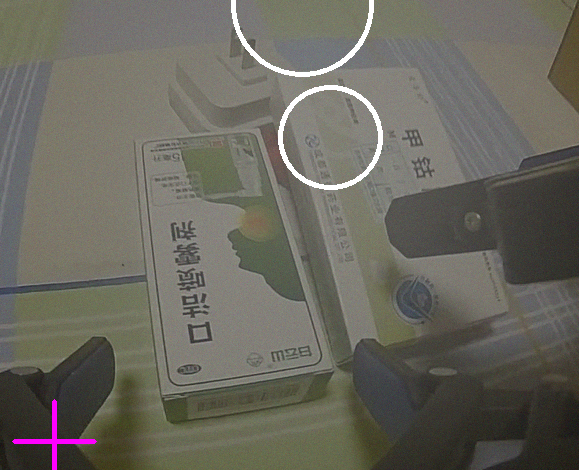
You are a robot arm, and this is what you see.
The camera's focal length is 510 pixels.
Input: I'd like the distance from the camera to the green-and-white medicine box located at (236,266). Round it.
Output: 0.18 m.
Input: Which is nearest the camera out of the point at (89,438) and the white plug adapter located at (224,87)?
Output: The point at (89,438).
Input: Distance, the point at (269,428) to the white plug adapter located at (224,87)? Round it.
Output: 0.16 m.
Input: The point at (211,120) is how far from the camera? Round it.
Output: 0.24 m.
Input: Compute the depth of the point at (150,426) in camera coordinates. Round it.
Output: 0.17 m.
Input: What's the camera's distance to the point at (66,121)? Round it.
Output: 0.25 m.
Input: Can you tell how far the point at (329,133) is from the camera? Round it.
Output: 0.20 m.
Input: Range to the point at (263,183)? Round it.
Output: 0.20 m.
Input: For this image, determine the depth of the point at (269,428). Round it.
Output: 0.17 m.
